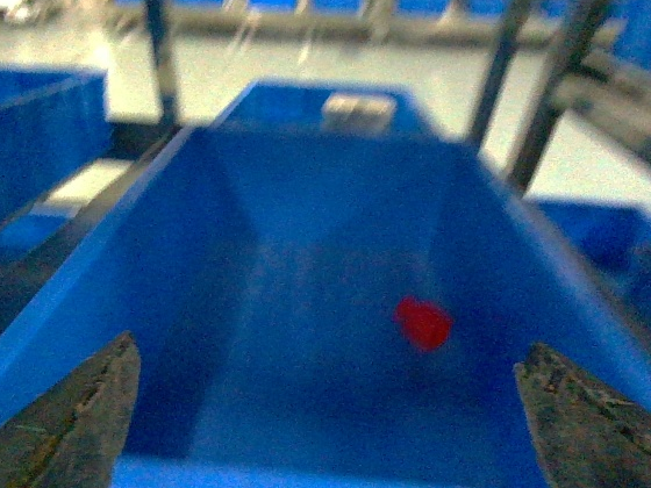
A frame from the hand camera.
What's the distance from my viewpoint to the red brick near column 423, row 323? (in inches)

approximately 19.4 in

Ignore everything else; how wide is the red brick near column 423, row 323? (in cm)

approximately 6.6 cm

